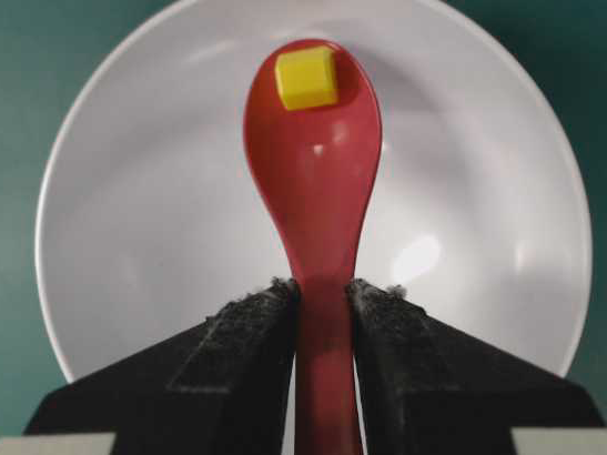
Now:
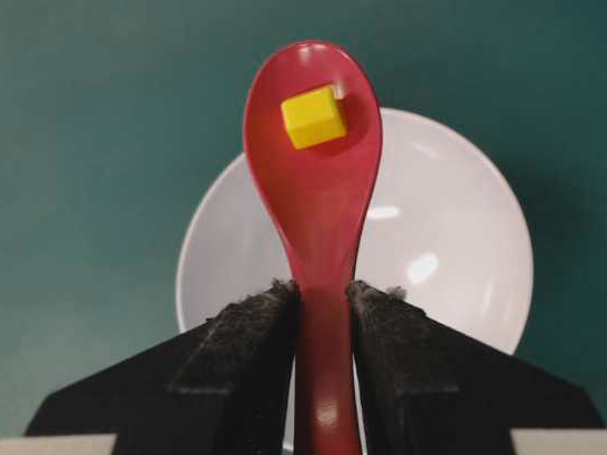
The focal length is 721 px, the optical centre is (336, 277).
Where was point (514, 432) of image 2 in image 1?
on the gripper
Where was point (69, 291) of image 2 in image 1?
out of view
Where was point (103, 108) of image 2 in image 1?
out of view
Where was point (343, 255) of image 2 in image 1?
moved
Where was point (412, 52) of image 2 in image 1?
out of view
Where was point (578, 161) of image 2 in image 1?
out of view
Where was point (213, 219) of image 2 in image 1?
[92, 158]
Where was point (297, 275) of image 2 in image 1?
moved
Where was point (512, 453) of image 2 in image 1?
on the gripper
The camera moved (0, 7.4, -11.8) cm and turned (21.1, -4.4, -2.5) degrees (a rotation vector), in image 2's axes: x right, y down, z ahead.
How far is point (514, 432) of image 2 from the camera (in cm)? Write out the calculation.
Same point in image 1: it moves with the camera, so can't triangulate
Depth ~ 7.8 cm
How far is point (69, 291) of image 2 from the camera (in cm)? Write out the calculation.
Same point in image 1: out of view, so can't triangulate
Depth ~ 41.9 cm
